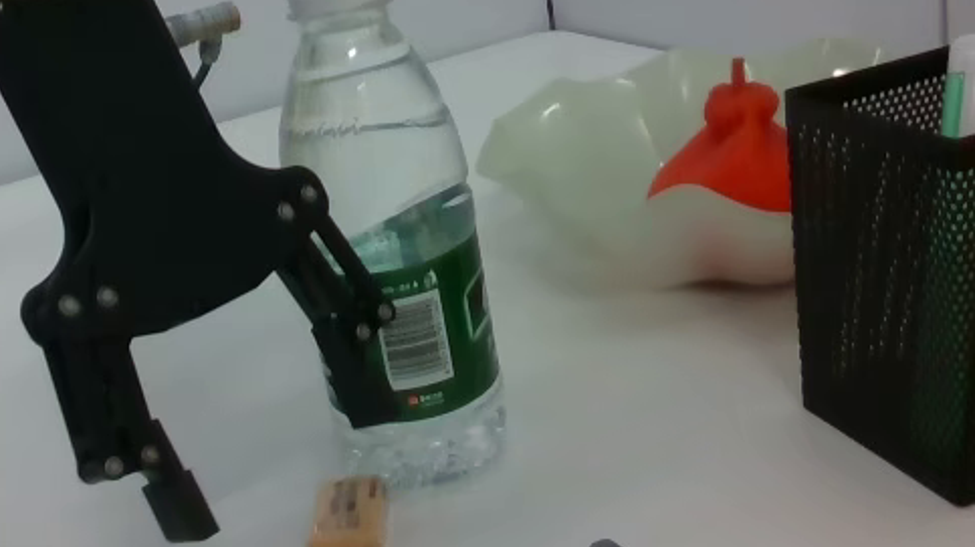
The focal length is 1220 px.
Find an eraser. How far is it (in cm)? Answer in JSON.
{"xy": [348, 523], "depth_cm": 37.4}
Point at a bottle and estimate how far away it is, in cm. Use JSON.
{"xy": [390, 295], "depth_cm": 37.9}
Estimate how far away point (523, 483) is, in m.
0.396
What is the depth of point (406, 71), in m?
0.376
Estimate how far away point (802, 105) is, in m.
0.359
